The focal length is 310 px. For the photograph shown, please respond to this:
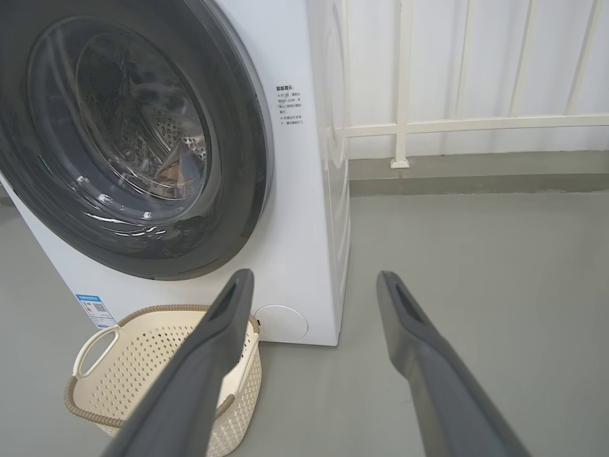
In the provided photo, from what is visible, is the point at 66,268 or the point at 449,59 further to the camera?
the point at 449,59

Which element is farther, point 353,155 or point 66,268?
point 353,155

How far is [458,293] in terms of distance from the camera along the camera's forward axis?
25.96 inches

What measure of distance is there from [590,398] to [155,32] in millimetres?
754

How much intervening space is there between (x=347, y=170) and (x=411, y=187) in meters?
0.388

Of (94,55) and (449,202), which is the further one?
(449,202)

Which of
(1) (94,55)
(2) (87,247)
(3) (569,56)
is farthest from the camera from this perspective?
(3) (569,56)

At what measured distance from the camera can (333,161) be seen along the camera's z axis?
1.582 feet

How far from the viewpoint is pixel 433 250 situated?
786 mm

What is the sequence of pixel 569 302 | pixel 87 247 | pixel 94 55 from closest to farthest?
pixel 94 55
pixel 87 247
pixel 569 302

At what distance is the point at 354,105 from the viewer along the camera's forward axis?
943mm

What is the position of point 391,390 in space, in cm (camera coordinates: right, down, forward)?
(13.9, 25.8, 49.5)

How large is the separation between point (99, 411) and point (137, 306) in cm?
19.0

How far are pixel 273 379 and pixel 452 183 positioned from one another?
783mm

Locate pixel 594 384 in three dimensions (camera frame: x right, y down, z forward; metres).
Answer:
(0.443, 0.238, 0.456)

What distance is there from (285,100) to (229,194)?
131 millimetres

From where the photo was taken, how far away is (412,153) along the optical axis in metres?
1.052

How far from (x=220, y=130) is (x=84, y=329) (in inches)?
25.45

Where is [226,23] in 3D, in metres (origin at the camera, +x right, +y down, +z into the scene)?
(-0.081, -0.213, 0.317)

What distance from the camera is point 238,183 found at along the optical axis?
37.7 cm

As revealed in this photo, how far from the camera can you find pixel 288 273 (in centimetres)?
49.1

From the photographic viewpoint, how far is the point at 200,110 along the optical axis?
14.34 inches

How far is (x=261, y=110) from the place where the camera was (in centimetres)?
34.2
